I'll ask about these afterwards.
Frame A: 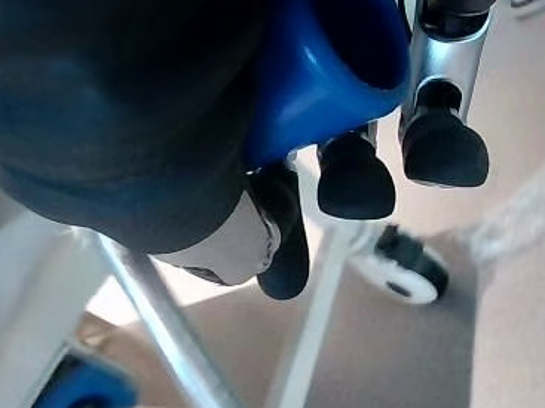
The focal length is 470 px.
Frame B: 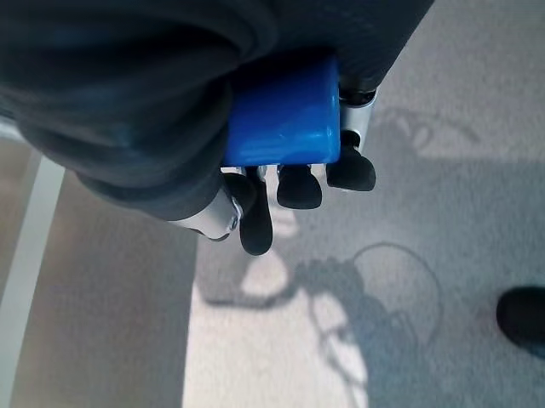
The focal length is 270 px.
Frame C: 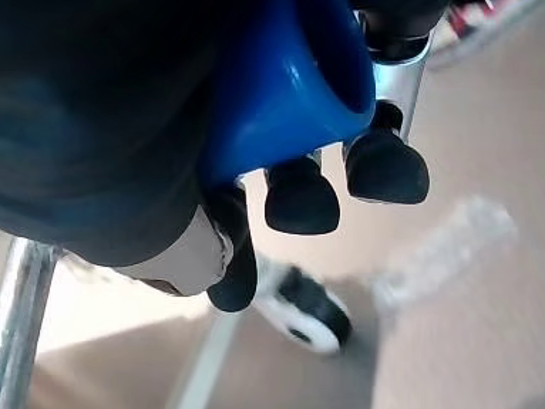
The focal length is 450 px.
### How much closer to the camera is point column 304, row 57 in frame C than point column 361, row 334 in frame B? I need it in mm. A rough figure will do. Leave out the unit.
279

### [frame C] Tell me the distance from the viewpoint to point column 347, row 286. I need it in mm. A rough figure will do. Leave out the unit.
567

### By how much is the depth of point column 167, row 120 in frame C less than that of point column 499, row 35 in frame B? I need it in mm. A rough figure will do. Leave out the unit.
306

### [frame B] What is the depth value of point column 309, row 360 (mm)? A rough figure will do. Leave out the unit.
379

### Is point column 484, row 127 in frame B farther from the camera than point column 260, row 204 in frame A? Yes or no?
Yes

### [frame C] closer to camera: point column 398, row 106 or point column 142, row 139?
point column 142, row 139

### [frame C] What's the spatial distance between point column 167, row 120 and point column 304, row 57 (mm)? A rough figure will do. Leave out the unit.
28

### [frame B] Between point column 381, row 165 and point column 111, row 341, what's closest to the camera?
point column 381, row 165

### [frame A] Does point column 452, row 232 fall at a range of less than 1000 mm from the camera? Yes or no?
Yes

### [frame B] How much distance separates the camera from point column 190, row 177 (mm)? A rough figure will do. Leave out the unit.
75

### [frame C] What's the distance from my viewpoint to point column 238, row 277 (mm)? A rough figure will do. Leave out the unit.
138

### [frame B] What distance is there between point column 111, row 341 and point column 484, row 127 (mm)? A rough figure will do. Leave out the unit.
701

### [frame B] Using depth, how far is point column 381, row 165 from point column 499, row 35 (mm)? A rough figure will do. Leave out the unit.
243

